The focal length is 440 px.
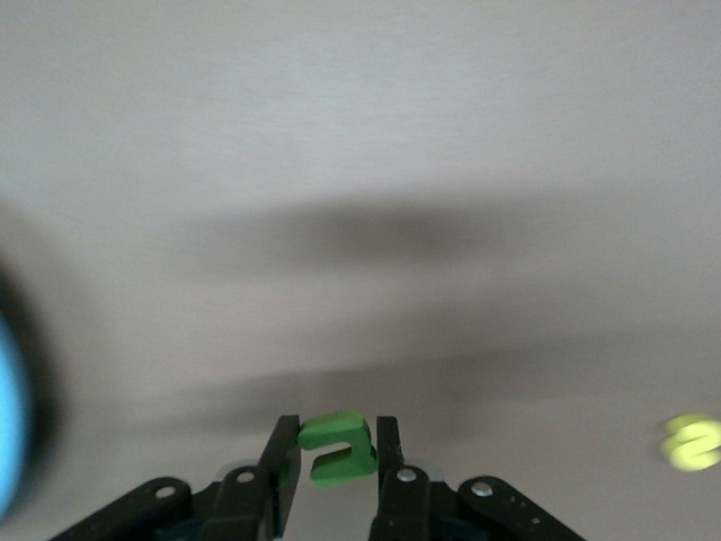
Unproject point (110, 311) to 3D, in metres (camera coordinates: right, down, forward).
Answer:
(-0.116, 0.017, 0.199)

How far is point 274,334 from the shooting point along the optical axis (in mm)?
201

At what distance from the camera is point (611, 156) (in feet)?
0.591

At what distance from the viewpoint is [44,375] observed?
0.207 meters

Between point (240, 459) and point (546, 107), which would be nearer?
point (546, 107)

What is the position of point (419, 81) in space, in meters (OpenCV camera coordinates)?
(0.022, -0.078, 0.175)

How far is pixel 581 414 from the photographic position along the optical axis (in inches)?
8.16

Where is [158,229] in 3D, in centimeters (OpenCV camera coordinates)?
(-9.0, -2.0, 19.1)

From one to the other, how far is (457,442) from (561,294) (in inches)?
3.38

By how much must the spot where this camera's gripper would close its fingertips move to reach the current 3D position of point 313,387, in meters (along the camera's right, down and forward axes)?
(-0.013, -0.009, 0.042)

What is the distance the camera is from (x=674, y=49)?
0.170 metres

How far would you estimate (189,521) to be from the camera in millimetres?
106

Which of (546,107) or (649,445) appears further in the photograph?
(649,445)

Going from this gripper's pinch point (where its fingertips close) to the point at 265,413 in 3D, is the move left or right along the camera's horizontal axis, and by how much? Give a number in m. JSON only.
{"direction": "left", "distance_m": 0.037}

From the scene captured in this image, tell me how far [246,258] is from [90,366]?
0.307 ft

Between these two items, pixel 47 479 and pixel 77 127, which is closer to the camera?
pixel 77 127

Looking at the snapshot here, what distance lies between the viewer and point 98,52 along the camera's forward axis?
0.174m

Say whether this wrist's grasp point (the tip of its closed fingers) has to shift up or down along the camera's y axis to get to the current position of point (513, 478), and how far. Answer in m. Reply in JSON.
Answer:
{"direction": "down", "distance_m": 0.039}

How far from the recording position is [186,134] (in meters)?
0.181

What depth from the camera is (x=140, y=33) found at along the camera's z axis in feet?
0.566

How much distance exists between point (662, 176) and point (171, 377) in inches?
9.29

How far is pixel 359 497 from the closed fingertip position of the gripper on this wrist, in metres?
0.076

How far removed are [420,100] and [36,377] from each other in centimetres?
21.8

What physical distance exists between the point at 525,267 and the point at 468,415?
2.97 inches
